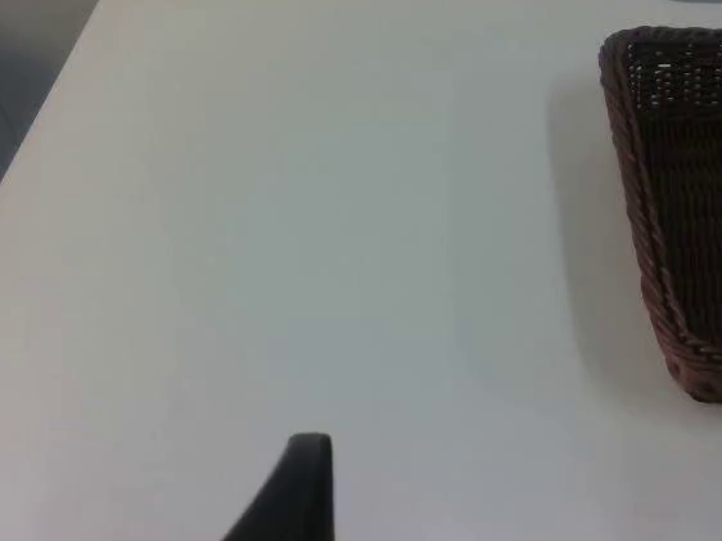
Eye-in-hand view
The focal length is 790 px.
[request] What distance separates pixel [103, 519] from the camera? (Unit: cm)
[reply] I'd say 40.7 centimetres.
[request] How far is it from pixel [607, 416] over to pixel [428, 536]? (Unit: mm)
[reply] Approximately 122 millimetres.
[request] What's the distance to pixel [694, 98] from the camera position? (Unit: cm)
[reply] Close to 59.0 centimetres.
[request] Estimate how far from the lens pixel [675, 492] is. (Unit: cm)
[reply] Depth: 41.1 centimetres.
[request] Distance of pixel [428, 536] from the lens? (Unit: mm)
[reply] I'd say 399 millimetres.
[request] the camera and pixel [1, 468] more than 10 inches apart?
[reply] Yep
